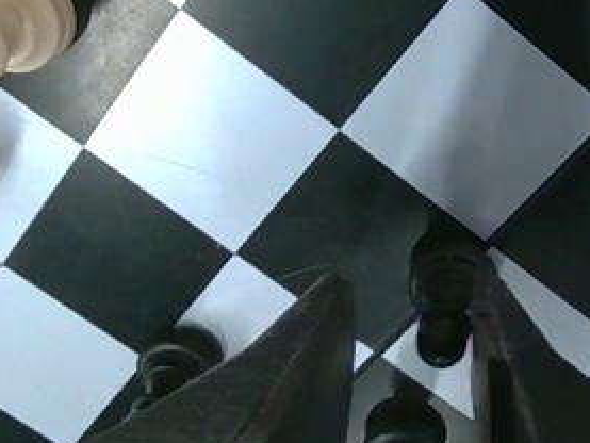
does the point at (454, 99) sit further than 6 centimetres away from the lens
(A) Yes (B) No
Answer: A
